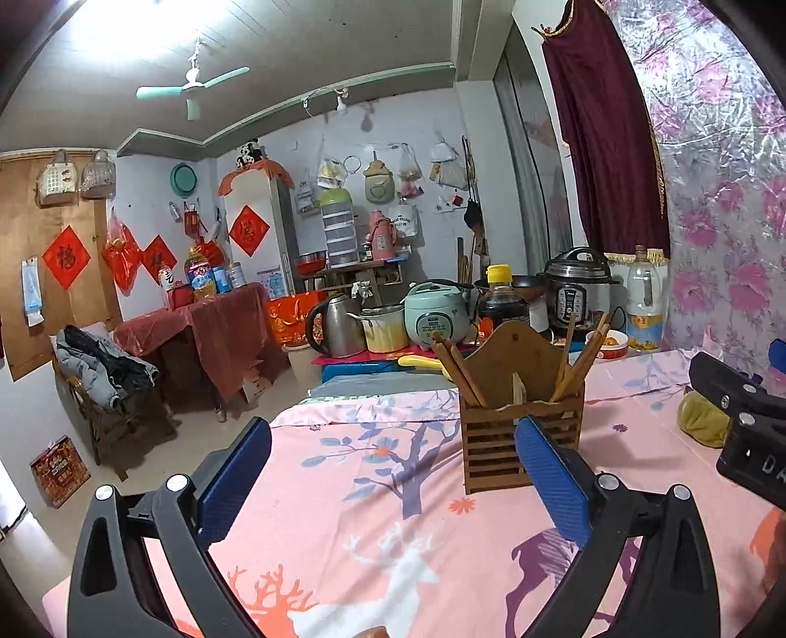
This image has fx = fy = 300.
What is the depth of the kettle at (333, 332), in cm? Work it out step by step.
Physical size ≈ 21.7 cm
Edges: (327, 299), (339, 357)
Apparent size = √((339 - 327)² + (357 - 299)²) = 59 px
Distance from the camera = focal length · physical size / apparent size = 300 · 21.7 / 59 = 110.3 cm
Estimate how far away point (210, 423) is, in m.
1.66
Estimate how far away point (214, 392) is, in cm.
162.6
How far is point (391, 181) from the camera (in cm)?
226.6
